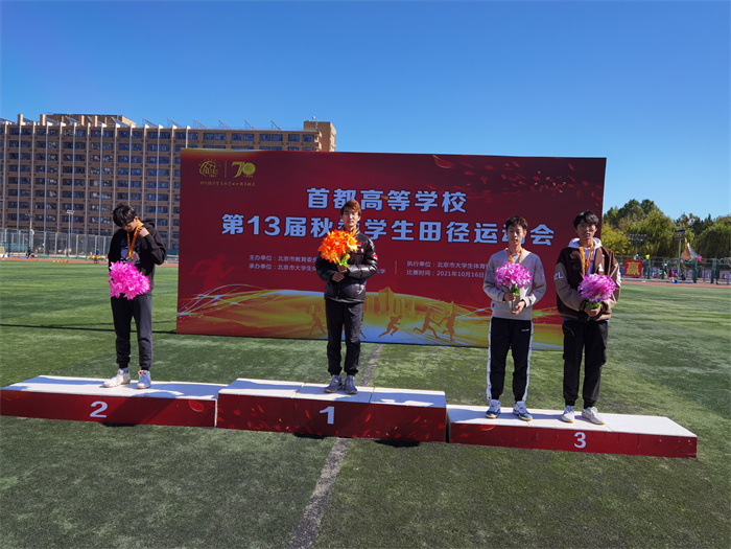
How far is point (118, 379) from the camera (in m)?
5.408
